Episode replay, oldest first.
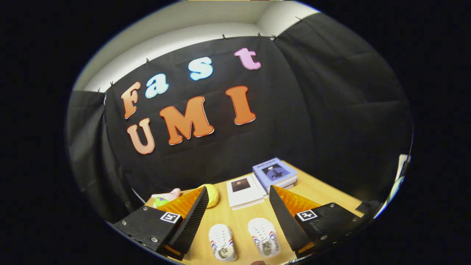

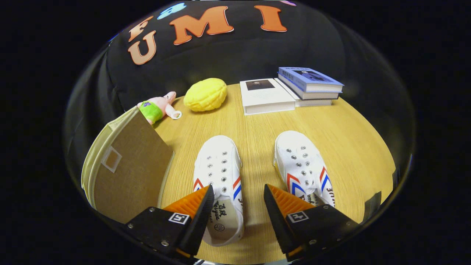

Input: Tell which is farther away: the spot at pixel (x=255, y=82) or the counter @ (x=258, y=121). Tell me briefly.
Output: I think the spot at pixel (x=255, y=82).
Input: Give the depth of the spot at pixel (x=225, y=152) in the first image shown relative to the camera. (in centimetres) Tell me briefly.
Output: It's about 85.5 cm away.
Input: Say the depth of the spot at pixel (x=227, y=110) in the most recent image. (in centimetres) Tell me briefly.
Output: I'd say 41.0 cm.
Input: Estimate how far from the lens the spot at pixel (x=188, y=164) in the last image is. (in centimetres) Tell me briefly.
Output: Approximately 25.7 cm.
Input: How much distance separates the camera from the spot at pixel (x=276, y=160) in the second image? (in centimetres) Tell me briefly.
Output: Roughly 20.0 cm.
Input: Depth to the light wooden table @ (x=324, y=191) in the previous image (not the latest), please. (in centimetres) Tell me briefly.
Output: 35.7 cm or so.
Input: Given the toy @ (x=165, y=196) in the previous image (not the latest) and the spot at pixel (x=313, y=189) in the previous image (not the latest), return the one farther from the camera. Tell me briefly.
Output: The toy @ (x=165, y=196) in the previous image (not the latest), it's more distant.
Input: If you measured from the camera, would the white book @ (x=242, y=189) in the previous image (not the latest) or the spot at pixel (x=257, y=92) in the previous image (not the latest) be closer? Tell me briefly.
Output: The nearer one is the white book @ (x=242, y=189) in the previous image (not the latest).
